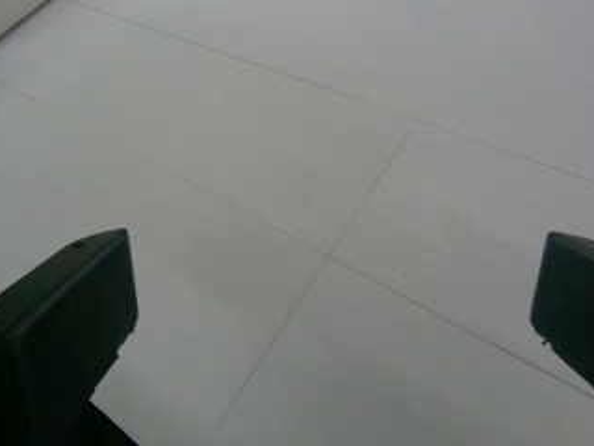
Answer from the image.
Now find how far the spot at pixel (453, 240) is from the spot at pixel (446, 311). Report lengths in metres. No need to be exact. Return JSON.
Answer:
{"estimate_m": 0.03}
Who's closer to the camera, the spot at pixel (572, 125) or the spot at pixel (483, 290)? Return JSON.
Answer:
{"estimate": "spot at pixel (483, 290)"}
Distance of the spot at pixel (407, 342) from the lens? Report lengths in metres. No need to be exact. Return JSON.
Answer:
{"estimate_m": 0.17}
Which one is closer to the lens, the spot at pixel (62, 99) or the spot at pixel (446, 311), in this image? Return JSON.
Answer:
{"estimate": "spot at pixel (446, 311)"}
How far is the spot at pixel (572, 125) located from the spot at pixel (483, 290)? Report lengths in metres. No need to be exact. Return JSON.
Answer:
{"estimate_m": 0.10}
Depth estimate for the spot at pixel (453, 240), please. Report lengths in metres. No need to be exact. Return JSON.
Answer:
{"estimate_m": 0.18}
